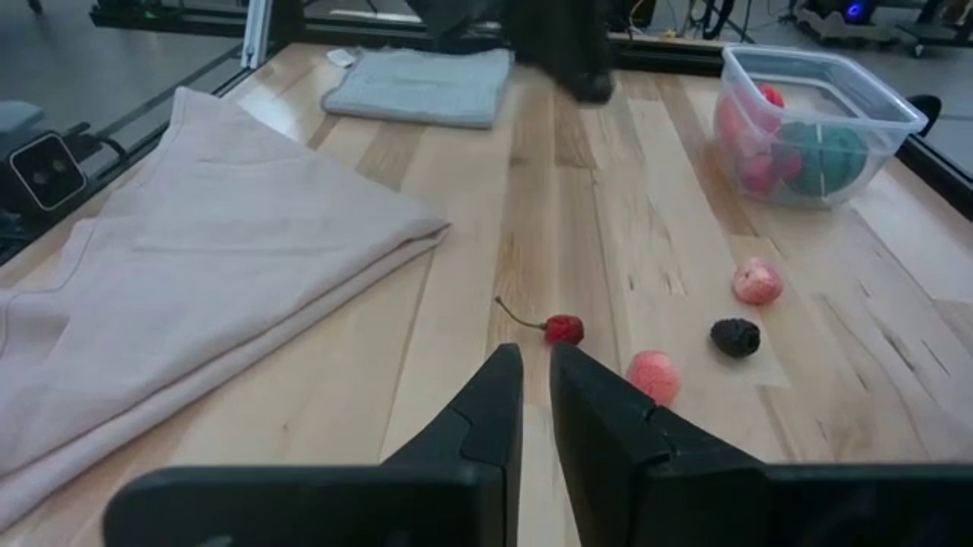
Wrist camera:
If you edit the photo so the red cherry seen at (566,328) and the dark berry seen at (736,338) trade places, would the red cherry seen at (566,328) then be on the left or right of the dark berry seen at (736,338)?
right
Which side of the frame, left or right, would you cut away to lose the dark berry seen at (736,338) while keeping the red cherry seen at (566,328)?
right
